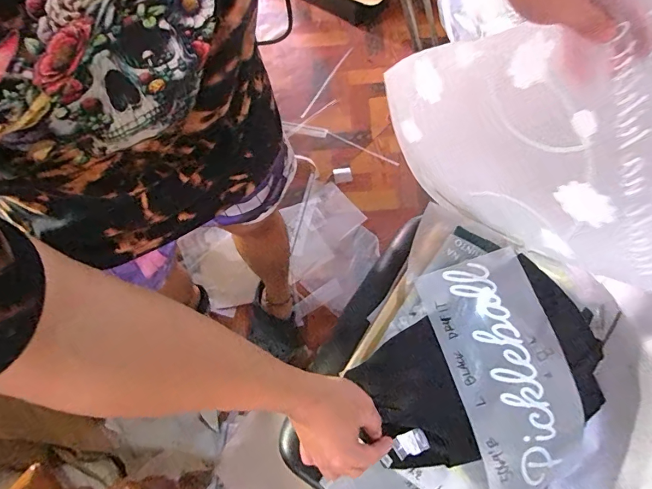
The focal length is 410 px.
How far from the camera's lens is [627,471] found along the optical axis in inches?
19.17

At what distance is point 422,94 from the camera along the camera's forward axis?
55.7 cm

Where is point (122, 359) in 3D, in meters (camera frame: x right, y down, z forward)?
(-0.136, 0.077, 0.286)

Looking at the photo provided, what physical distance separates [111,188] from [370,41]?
141.8 cm

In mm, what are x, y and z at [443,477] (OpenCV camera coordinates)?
(142, 279, 500)

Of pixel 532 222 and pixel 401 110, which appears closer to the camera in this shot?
pixel 532 222

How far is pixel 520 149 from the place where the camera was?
0.466 m

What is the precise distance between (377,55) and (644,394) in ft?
4.461

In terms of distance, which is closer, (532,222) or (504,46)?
(504,46)

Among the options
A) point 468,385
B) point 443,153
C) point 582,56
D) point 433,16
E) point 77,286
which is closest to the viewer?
point 77,286

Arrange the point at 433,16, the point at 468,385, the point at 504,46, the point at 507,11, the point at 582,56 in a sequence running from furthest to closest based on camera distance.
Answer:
the point at 433,16 > the point at 507,11 > the point at 468,385 > the point at 504,46 > the point at 582,56

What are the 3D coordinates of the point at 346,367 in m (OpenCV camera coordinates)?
(0.028, 0.163, 0.556)

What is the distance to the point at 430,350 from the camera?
517 millimetres

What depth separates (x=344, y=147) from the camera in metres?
1.388

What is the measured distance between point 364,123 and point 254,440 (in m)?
1.019

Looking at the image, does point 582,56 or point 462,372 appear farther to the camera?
point 462,372

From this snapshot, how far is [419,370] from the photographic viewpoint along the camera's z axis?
0.514m

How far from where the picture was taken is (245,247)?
90.8 cm

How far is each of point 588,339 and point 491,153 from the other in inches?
11.20

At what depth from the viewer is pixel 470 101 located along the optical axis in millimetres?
493

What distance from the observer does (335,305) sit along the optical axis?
1.176 metres

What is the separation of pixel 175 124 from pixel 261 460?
916 millimetres

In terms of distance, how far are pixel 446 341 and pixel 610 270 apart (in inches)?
7.90
